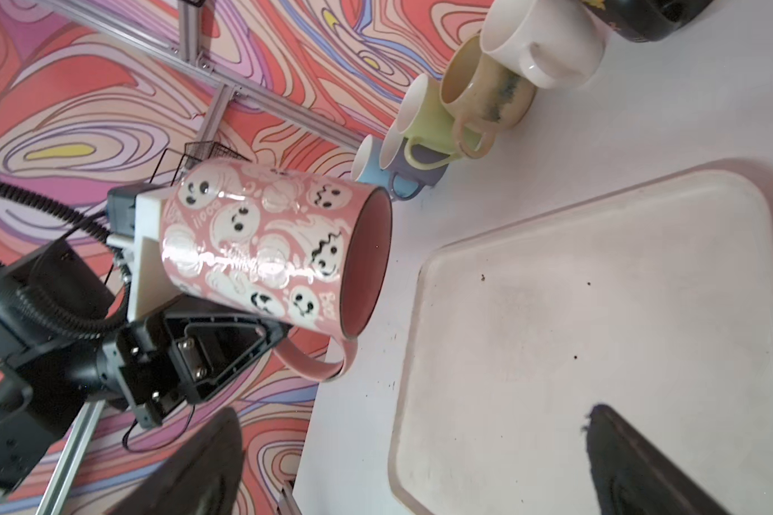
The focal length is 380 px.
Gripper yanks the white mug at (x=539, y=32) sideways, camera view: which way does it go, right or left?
Left
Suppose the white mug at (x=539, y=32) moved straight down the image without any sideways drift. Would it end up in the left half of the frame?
No
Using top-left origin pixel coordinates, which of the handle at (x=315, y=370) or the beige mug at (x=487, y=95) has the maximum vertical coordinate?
The handle
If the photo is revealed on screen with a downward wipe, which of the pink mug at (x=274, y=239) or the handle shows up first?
The pink mug
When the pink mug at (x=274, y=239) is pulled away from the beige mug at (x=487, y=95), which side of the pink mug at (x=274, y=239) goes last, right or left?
Right
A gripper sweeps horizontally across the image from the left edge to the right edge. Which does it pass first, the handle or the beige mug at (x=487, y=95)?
The handle
